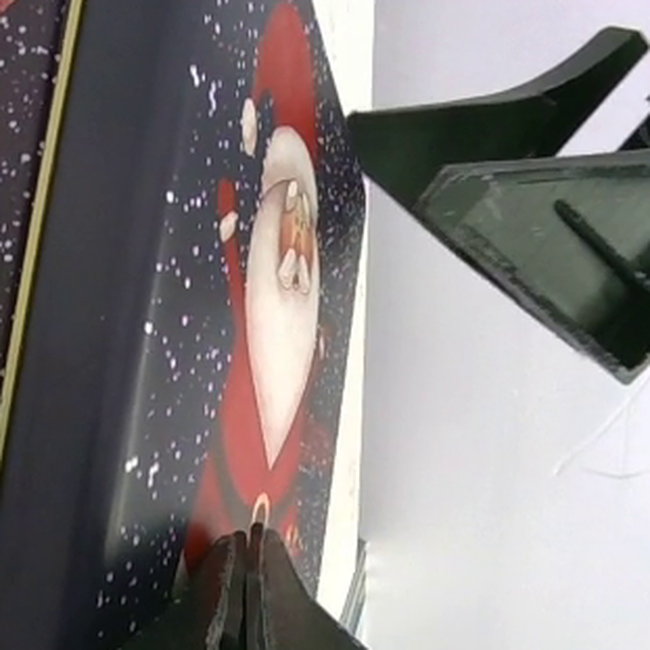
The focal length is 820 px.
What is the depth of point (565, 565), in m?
0.835
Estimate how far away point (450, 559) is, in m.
0.870
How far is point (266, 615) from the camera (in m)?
0.099
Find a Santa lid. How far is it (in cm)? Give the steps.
Pixel: (283, 74)
Endpoints: (276, 7), (283, 180)
Size in pixels = √((283 − 276)² + (180 − 7)²) = 173 px
Physical size ≈ 3.1 cm
Depth = focal length × physical size / size in pixels = 820 × 3.1 / 173 = 14.7 cm
